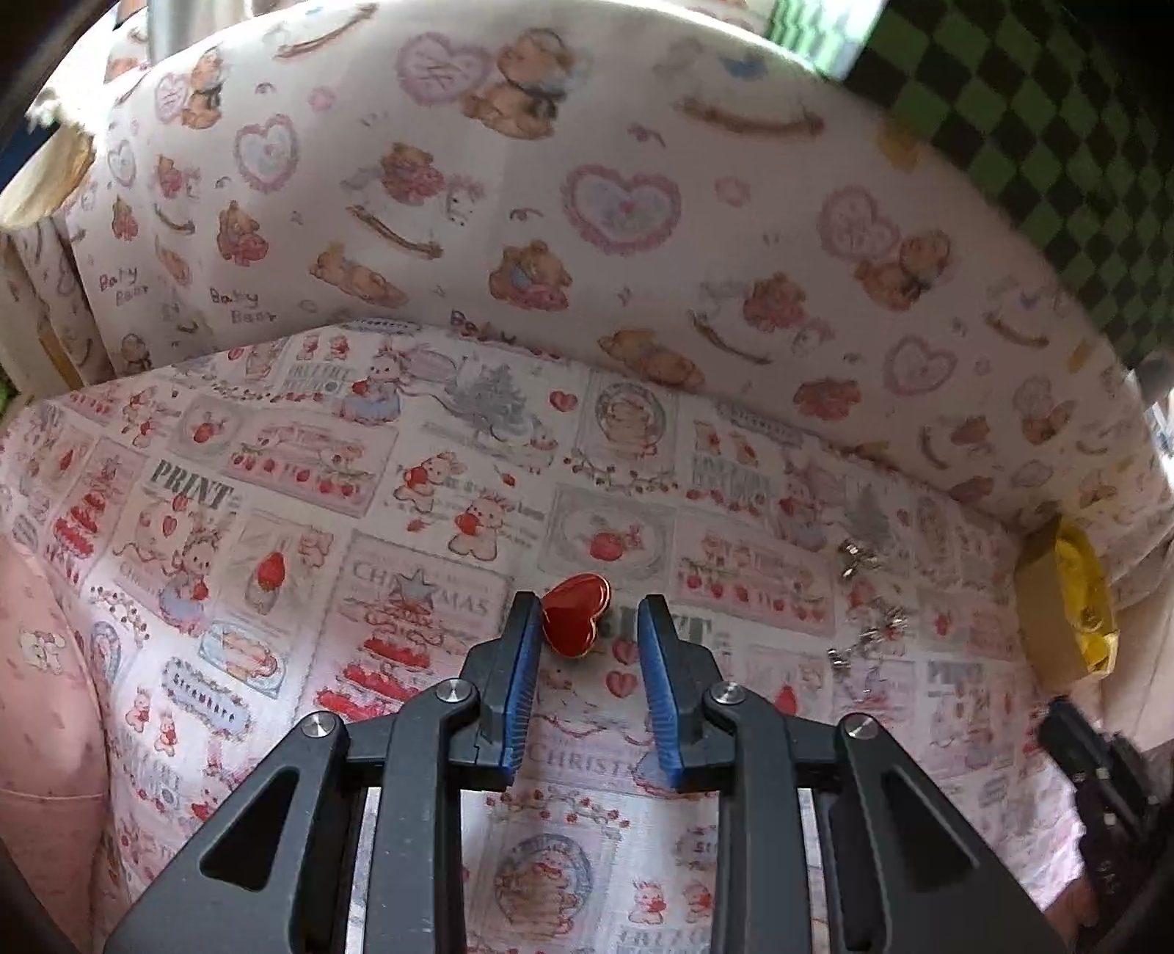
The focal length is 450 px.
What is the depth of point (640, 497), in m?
0.153
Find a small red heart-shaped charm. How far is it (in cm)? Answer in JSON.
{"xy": [572, 607], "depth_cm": 11.7}
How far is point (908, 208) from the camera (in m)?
0.089
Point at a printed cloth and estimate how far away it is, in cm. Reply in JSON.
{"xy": [287, 528], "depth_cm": 12.5}
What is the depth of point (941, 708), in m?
0.138
